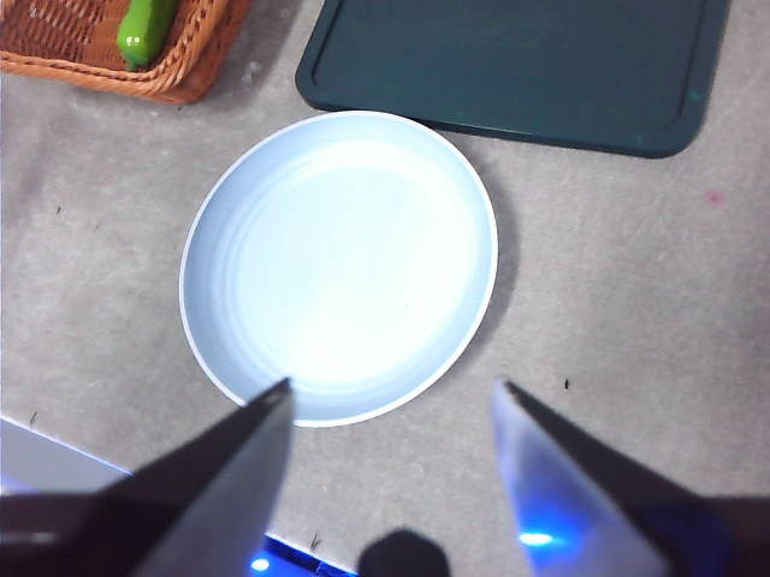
Tell me the horizontal and vertical moves to align the end effector with the pepper. A rough figure will do.
Left 0.18 m, up 0.11 m
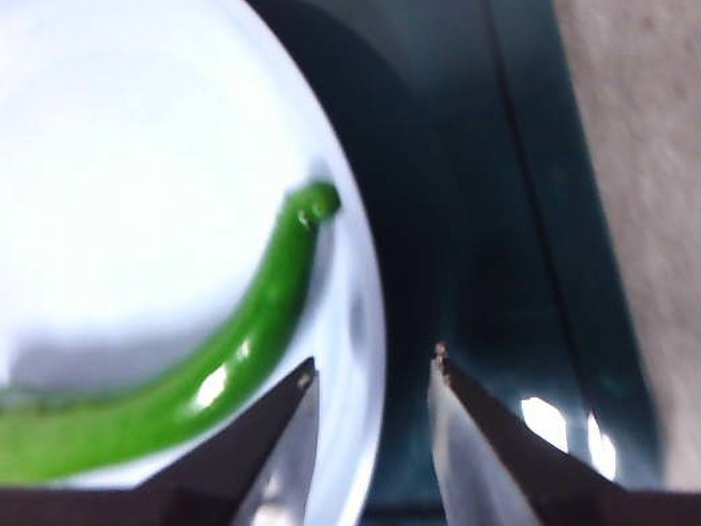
Tell me the horizontal and vertical moves to align the end effector with the pepper. A rough figure will do.
Left 0.10 m, down 0.04 m
